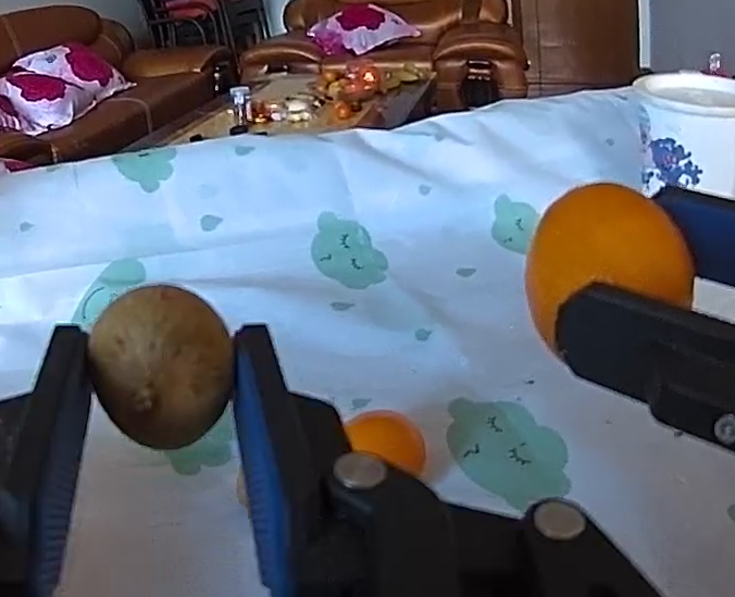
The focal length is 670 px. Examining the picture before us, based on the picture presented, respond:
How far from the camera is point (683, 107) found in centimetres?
35.4

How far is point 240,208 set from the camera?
0.412 m

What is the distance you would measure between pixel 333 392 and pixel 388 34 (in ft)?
10.924

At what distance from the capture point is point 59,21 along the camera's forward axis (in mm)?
2959

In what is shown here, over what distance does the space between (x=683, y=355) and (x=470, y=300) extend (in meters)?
0.263

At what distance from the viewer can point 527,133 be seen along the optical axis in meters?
0.467

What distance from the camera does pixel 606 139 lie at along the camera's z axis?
1.553ft

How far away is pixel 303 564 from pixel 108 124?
262.3 centimetres

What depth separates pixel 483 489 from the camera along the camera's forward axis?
0.242 metres

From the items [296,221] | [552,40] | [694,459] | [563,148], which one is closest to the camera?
[694,459]

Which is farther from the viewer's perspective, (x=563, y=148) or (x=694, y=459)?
(x=563, y=148)

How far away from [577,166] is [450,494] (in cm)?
29.7

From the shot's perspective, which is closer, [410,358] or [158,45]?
[410,358]

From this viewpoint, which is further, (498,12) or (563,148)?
(498,12)

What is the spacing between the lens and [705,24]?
3.026 metres

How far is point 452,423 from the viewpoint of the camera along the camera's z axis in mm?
276

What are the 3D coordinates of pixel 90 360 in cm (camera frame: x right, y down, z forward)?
(-4.6, 1.1, 10.5)

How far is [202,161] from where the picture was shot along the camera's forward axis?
1.368 feet

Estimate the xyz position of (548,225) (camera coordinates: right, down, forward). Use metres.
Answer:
(0.038, -0.013, 0.133)

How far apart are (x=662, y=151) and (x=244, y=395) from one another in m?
0.359

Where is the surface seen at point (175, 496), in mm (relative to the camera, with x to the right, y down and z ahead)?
(-68, 77, 238)

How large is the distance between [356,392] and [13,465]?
0.226 meters

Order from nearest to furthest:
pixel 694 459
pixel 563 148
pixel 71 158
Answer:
pixel 694 459
pixel 563 148
pixel 71 158
